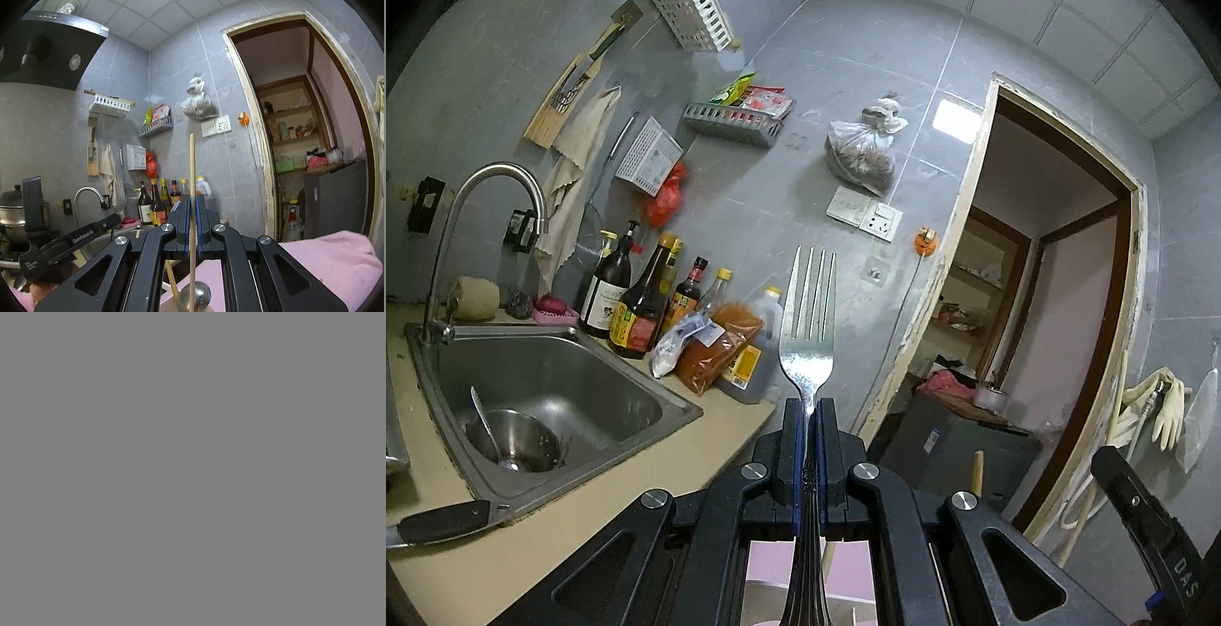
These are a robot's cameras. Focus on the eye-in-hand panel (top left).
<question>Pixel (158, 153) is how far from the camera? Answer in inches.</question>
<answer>41.0 inches.</answer>
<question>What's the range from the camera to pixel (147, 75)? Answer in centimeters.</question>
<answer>115.8 centimeters.</answer>
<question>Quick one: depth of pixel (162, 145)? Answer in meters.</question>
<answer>1.017 meters.</answer>
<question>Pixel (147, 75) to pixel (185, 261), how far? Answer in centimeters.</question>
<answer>140.4 centimeters.</answer>
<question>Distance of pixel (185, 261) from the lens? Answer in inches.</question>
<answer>15.7 inches.</answer>
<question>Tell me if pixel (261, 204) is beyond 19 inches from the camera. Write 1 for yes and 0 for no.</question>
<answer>1</answer>
